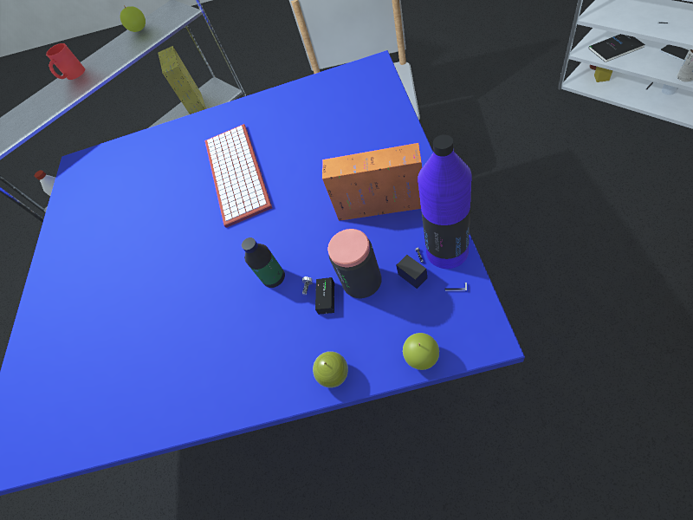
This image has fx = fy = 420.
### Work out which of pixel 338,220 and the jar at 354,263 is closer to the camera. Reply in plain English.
Closer: the jar at 354,263

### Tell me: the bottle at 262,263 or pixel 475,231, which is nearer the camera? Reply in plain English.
The bottle at 262,263 is closer to the camera.

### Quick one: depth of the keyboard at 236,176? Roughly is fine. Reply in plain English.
Around 1140 millimetres.

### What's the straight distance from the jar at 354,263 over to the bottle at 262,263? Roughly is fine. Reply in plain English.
Roughly 213 millimetres in a straight line.

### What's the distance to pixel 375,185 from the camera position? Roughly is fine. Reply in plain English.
Pixel 375,185 sits about 900 millimetres away.

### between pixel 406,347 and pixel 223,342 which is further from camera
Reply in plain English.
pixel 223,342

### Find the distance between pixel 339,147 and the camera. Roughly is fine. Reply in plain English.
Somewhere near 1135 millimetres.

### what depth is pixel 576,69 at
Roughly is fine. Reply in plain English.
Somewhere near 2212 millimetres.

